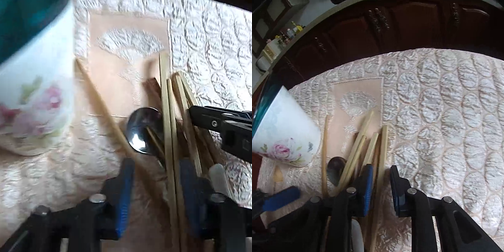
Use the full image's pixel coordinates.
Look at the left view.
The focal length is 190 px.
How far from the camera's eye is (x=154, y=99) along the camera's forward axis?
189 millimetres

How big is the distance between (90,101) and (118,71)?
0.153 feet

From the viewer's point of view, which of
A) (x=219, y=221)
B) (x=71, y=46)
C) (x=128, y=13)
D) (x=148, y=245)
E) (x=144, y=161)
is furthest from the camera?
(x=128, y=13)

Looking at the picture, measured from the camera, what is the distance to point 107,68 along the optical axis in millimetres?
199

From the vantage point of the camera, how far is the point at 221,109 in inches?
5.69

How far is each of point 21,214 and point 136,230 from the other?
0.326ft

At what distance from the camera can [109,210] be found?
0.268ft

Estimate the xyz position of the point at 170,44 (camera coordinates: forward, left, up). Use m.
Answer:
(0.209, -0.052, 0.100)

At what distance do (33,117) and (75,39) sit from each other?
13.6 centimetres

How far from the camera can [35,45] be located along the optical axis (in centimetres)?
6.9

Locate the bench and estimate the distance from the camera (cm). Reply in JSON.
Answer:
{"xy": [246, 52], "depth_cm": 21.9}

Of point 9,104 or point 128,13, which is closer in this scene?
point 9,104

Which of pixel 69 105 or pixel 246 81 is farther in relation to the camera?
pixel 246 81

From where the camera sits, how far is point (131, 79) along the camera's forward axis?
197 mm

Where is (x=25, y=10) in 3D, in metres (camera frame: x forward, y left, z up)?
(0.100, 0.075, 0.078)

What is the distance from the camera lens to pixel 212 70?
0.700 feet

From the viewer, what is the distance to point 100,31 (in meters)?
0.202

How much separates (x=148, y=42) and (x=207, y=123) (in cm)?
12.6
